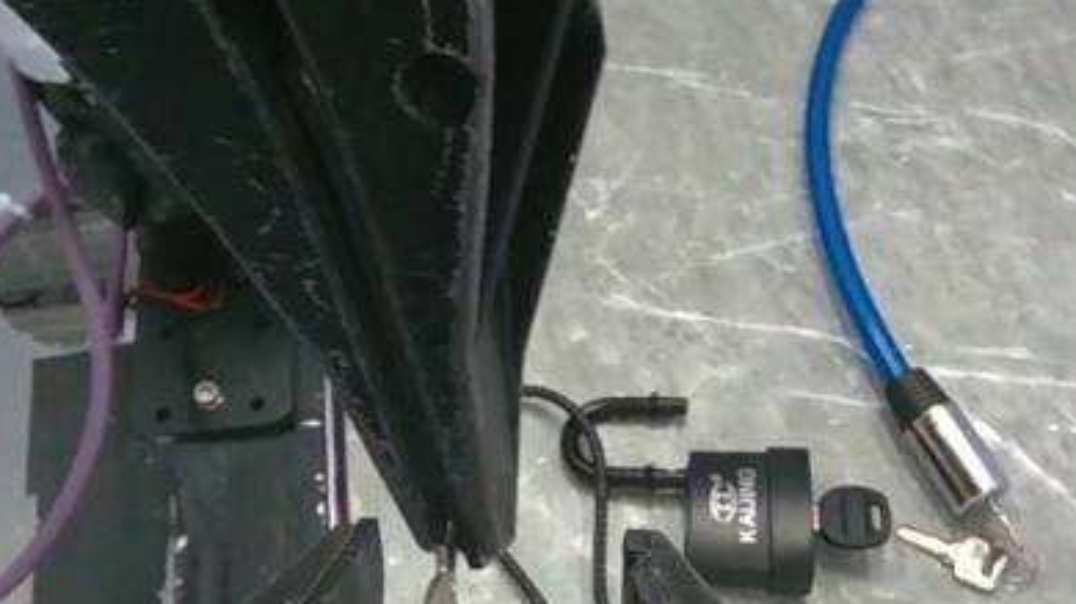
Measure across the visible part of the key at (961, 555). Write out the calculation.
Physical size ≈ 4.1 cm
Endpoints: (905, 527), (1001, 575)
Apparent size = √((1001 − 905)² + (575 − 527)²) = 107 px
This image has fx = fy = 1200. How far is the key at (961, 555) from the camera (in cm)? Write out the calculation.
Depth = focal length × physical size / apparent size = 1200 × 4.1 / 107 = 46.0 cm
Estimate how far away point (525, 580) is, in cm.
47.1
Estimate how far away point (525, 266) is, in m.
0.177
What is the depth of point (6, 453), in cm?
50.6
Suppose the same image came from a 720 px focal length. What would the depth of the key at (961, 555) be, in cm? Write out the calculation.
Depth = focal length × physical size / apparent size = 720 × 4.1 / 107 = 27.6 cm
